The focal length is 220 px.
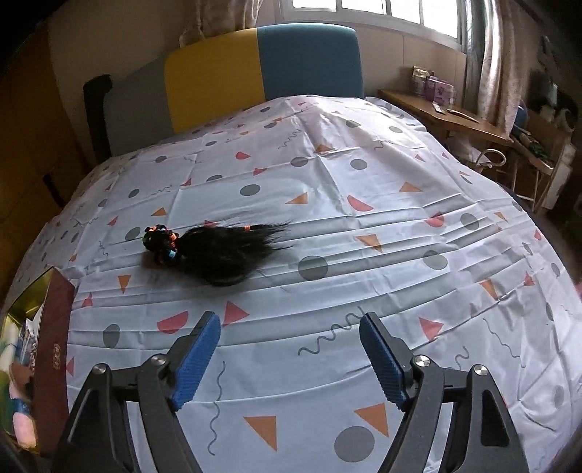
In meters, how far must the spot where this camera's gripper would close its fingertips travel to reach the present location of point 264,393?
0.081

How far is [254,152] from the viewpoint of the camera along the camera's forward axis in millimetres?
402

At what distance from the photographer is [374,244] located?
23.9cm

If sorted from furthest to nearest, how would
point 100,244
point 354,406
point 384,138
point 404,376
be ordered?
point 384,138
point 100,244
point 354,406
point 404,376

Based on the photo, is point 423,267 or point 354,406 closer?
point 354,406

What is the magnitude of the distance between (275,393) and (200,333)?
0.104 metres

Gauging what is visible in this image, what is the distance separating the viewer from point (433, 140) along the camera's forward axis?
1.480ft

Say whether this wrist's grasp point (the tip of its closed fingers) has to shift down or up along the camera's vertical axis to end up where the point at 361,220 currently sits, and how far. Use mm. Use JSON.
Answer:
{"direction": "up", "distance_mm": 78}

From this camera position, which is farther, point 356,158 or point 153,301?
point 356,158

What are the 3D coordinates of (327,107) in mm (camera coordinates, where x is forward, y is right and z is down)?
(432, 88, -337)

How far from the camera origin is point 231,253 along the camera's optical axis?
212 mm

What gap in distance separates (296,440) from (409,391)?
0.117 meters

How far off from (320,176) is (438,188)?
0.616ft

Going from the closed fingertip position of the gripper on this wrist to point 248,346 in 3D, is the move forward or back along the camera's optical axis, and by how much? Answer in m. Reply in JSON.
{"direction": "forward", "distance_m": 0.052}

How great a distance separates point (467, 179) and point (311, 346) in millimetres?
402

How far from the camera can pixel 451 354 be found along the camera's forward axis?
149 millimetres

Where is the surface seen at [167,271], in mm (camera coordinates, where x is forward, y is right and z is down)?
(239, -146, 21)

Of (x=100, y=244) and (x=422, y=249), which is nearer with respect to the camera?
(x=422, y=249)

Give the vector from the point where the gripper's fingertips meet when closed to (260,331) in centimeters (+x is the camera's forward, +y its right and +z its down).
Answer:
(6.0, -2.6, 3.2)

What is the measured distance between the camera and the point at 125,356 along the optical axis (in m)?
0.169

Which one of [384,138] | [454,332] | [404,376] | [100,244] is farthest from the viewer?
[384,138]

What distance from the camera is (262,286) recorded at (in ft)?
0.717

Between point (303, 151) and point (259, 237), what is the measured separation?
0.222 meters

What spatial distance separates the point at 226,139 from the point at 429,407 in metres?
0.589

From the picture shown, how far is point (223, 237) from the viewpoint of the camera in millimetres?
219

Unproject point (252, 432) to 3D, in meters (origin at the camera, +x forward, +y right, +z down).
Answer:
(0.131, -0.029, 0.138)

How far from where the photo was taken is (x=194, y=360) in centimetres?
7.4
